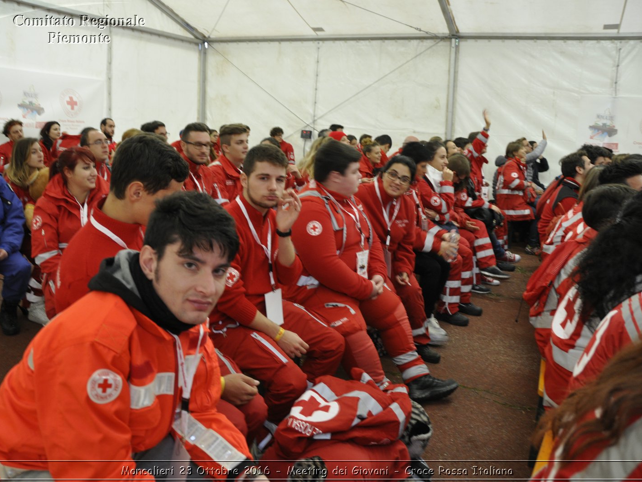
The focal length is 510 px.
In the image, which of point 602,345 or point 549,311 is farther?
point 549,311

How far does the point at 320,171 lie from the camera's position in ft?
10.6

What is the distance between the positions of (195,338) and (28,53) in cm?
862

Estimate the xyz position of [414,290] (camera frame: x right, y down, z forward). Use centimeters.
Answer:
(71, 37, 386)

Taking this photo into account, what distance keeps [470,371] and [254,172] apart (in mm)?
2159

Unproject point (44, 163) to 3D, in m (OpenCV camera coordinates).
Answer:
(-3.18, -0.90, 5.85)

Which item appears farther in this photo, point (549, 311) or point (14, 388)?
point (549, 311)

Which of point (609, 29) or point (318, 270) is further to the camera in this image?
point (609, 29)

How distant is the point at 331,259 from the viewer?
2969mm

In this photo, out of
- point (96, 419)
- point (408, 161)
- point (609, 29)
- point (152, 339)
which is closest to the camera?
point (96, 419)

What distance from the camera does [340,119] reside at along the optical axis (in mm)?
11355

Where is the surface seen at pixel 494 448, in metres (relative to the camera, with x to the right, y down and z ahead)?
(0.93, 1.10, 2.73)

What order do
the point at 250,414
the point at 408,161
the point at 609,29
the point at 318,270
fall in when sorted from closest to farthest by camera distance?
the point at 250,414 < the point at 318,270 < the point at 408,161 < the point at 609,29

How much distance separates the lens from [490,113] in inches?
400

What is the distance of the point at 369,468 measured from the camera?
1.96 m

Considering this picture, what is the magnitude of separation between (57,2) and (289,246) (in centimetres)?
818

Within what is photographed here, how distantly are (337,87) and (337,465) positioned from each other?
10158 mm

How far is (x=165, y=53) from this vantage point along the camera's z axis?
11040mm

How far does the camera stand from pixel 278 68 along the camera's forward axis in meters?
11.6

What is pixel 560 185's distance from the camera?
5.77 m

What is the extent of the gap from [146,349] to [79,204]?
2.28 meters

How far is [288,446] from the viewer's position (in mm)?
1998

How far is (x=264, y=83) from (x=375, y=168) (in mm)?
5073
